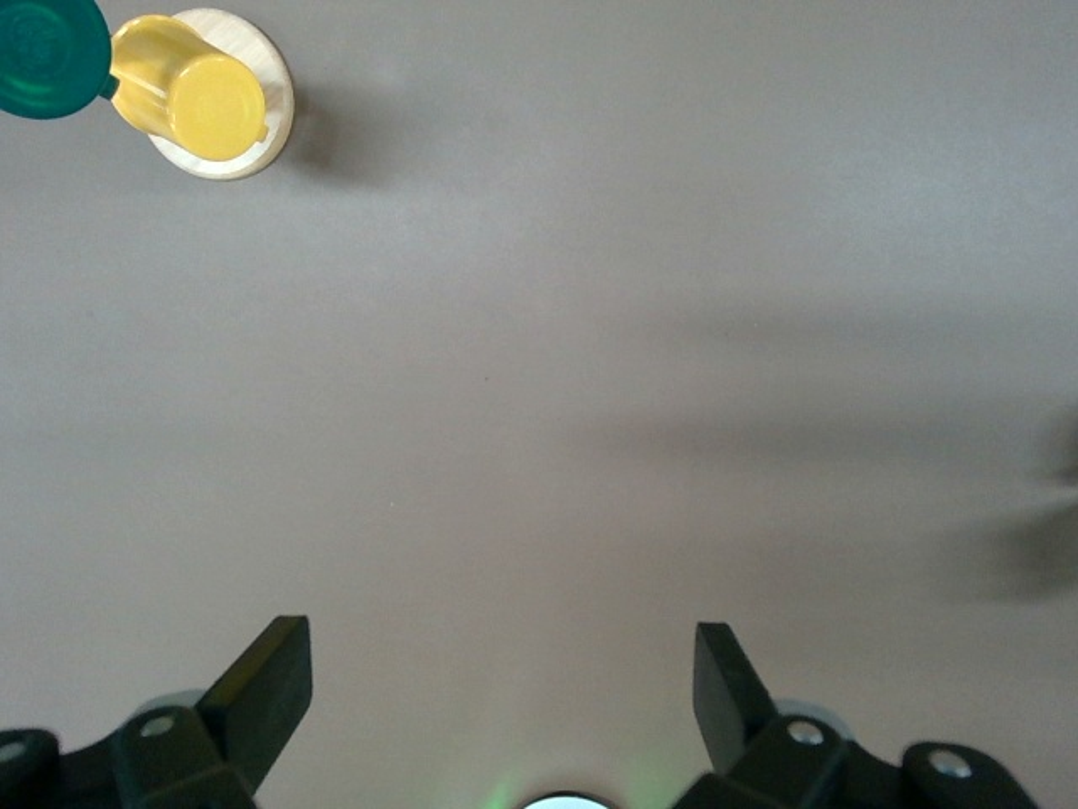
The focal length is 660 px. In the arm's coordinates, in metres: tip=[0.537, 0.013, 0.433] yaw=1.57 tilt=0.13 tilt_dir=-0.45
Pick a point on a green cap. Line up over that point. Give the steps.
Green cap: at (54, 41)
Where the gripper would land: (558, 383)
Error right in the image ~ -0.206 m
Error up in the image ~ 0.200 m
Image right, in the arm's axes = (cos(yaw), sin(yaw)) = (cos(1.57), sin(1.57)) = (0.001, 1.000)
Image up, in the arm's axes = (-sin(yaw), cos(yaw)) = (-1.000, 0.001)
Move = error right * image right + error up * image up = -0.206 * (0.001, 1.000) + 0.200 * (-1.000, 0.001) = (-0.200, -0.206) m
Goal = tip + move = (0.537, 0.013) + (-0.200, -0.206) = (0.337, -0.193) m
Length of the move = sqrt((-0.200)**2 + (-0.206)**2) = 0.287 m
Lined up to begin with (within 0.02 m)? 0.287 >= 0.02, so no
